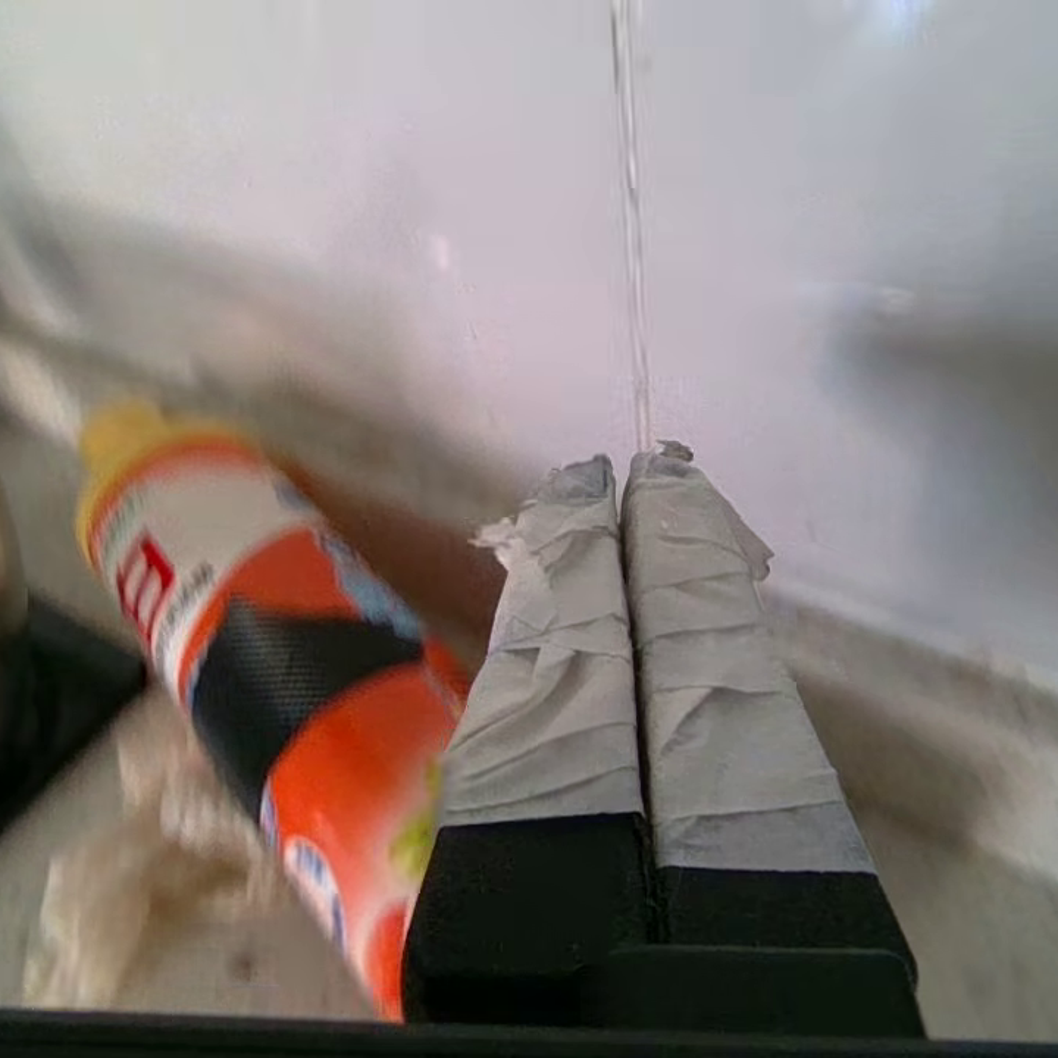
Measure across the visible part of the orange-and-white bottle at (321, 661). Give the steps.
True size ≈ 5.1 cm
Edge pixels: (202, 745), (405, 603)
Size in the image = √((405 - 202)² + (745 - 603)²) = 248 px
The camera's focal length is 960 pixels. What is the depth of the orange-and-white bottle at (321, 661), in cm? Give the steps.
Depth = focal length × true size / size in the image = 960 × 5.1 / 248 = 19.7 cm
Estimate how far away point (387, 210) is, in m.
0.20
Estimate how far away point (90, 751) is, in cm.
24.1
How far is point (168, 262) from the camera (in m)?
0.26
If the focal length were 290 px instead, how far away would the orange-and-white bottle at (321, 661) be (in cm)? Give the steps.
Depth = focal length × true size / size in the image = 290 × 5.1 / 248 = 6.0 cm
